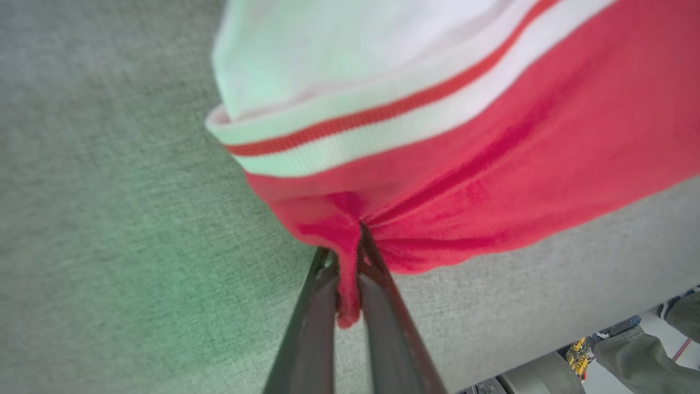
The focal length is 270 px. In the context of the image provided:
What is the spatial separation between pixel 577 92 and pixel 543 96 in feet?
0.054

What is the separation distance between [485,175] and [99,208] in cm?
12.4

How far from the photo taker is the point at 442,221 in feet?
0.326

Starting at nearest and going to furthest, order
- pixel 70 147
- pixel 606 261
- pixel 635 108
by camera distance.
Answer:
1. pixel 70 147
2. pixel 635 108
3. pixel 606 261

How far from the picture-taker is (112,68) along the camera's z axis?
6.6 centimetres

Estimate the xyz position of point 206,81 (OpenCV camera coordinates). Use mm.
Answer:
(-37, -28, 70)

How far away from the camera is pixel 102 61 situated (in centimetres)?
6.5

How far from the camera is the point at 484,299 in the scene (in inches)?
5.12

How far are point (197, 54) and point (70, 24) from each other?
31 millimetres

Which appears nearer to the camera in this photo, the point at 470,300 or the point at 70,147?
the point at 70,147

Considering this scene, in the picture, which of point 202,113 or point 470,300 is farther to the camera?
point 470,300

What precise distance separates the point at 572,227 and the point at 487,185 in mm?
67

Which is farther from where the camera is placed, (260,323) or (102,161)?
(260,323)

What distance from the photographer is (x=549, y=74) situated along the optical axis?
0.085m

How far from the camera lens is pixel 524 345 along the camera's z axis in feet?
0.490

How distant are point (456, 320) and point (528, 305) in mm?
43

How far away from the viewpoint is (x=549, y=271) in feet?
0.436

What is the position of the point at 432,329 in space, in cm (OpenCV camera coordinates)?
(4.2, 6.9, 12.9)

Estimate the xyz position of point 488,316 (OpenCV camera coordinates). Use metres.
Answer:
(0.073, 0.066, 0.135)

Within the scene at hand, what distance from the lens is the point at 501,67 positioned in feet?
0.256

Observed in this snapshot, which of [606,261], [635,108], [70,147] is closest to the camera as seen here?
[70,147]

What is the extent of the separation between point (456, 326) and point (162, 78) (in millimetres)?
157

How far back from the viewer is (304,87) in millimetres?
68
